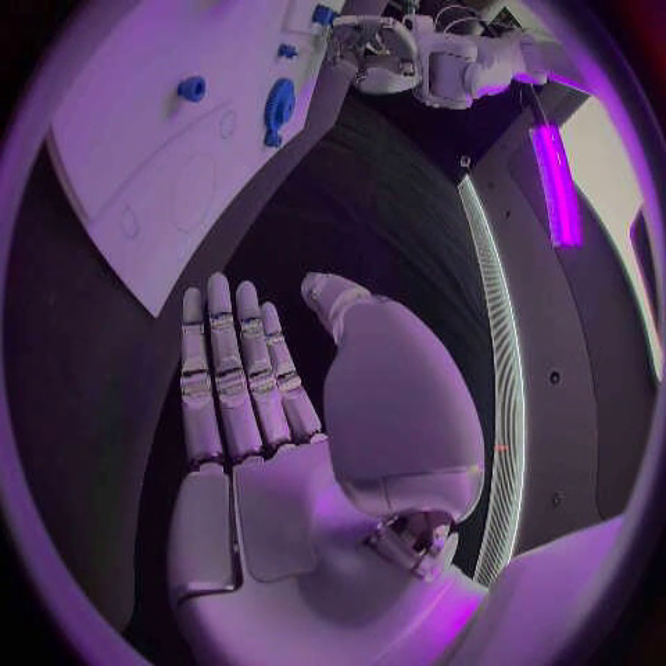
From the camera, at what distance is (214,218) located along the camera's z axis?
0.18 m

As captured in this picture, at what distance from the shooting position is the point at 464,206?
2.28m

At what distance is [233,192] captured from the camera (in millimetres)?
193

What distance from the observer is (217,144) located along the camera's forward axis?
12.2cm

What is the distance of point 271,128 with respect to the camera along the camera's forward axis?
0.18 m

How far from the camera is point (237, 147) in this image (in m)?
0.15

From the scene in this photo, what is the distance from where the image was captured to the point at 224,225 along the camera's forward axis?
22.5 centimetres

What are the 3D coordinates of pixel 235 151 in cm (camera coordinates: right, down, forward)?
(-10.3, -16.0, 15.4)

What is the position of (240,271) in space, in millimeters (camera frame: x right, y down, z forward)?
(-151, -84, 294)

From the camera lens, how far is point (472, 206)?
7.023 feet

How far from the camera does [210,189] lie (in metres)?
0.15
